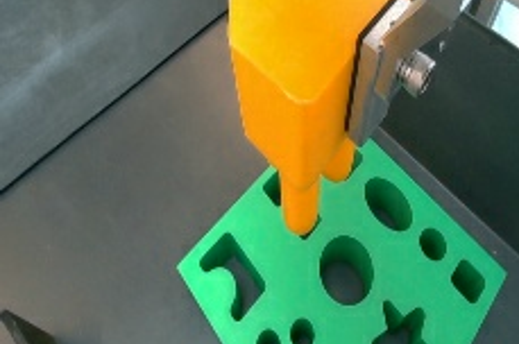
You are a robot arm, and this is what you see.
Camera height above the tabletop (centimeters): 38.4
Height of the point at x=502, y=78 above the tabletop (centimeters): 13.8
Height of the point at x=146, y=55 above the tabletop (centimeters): 1.8
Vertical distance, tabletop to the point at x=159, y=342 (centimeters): 0.0
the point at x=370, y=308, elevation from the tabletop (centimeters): 4.8
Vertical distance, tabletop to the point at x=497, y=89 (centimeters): 12.7
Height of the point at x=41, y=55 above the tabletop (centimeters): 7.2
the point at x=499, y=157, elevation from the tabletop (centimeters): 7.5
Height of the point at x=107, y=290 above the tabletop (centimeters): 0.0
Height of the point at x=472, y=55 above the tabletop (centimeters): 13.9
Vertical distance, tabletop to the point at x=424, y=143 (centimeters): 2.7
